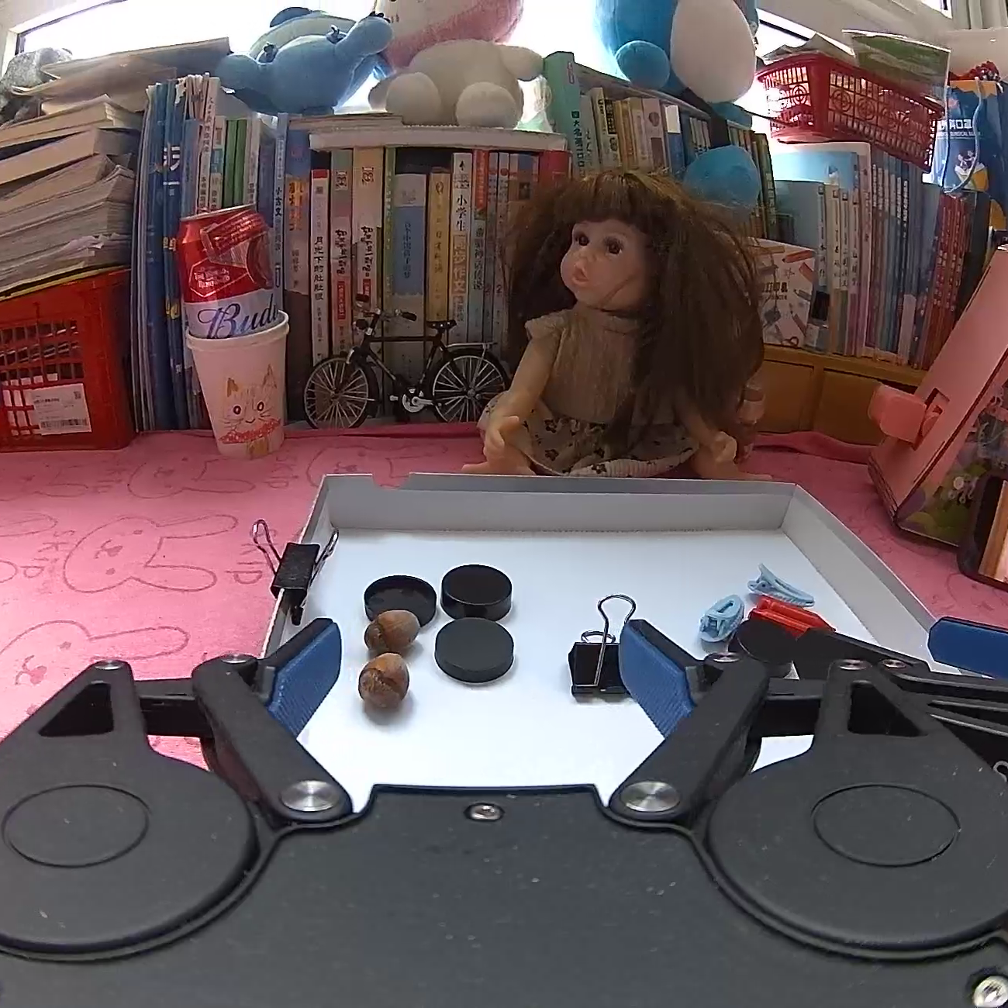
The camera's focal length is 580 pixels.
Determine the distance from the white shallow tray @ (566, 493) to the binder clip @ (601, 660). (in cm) around 13 cm
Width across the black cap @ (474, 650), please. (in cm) around 3 cm
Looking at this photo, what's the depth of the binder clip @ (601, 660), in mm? around 228 mm
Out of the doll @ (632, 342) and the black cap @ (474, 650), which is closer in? the black cap
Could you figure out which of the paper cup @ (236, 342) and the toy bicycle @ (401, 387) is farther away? the toy bicycle
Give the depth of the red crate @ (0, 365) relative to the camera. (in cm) around 37 cm
